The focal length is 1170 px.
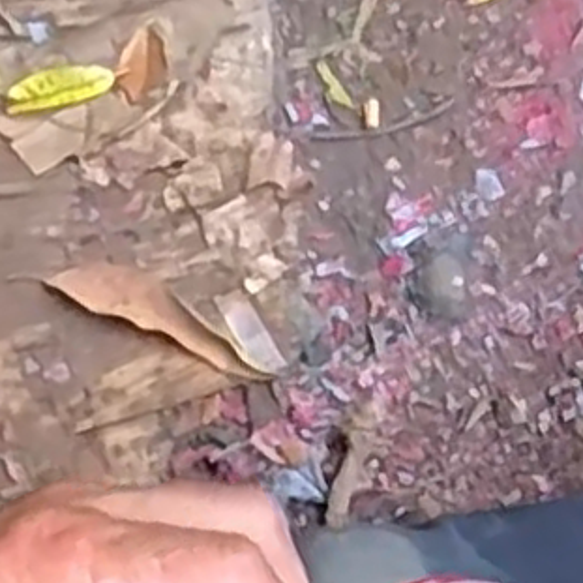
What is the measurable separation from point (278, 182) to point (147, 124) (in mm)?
114

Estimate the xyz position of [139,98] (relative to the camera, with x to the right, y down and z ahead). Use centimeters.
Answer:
(-11.6, -14.8, 94.4)

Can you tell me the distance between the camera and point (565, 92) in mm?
919

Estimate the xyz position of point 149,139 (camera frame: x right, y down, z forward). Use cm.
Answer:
(-10.7, -11.5, 92.7)

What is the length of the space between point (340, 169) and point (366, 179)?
0.071 feet

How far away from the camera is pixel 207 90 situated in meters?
0.945

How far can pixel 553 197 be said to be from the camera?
880mm

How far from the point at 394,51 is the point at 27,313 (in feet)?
1.174

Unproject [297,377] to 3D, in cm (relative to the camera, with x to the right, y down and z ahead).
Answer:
(0.4, 6.1, 82.0)

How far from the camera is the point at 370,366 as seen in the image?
32.50 inches

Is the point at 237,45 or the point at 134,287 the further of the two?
the point at 237,45

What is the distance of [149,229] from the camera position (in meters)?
0.891

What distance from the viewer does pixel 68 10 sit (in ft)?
3.251

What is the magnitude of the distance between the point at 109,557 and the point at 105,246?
65.0 centimetres

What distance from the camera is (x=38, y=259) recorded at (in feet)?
2.900

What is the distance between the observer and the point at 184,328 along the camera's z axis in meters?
0.843

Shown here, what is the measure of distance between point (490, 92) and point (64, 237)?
347 millimetres

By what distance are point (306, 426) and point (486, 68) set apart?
13.40 inches

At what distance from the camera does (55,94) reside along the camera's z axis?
95.2cm
